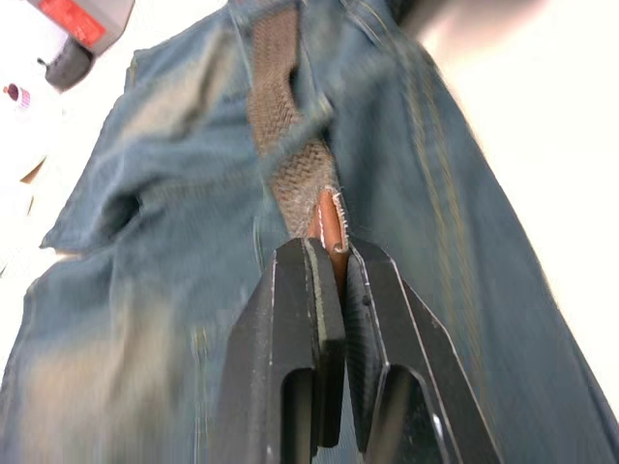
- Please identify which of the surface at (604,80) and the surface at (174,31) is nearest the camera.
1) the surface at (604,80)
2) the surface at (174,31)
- 1
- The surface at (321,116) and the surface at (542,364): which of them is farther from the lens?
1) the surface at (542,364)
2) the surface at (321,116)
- 2
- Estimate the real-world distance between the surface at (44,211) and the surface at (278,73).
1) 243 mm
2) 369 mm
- 2
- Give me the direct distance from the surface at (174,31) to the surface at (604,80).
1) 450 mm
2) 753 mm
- 1
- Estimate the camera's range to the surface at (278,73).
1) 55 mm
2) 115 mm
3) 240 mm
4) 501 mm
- 3
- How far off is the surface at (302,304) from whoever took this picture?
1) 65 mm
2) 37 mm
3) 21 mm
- 1
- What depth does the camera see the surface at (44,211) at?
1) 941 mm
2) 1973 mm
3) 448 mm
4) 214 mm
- 3
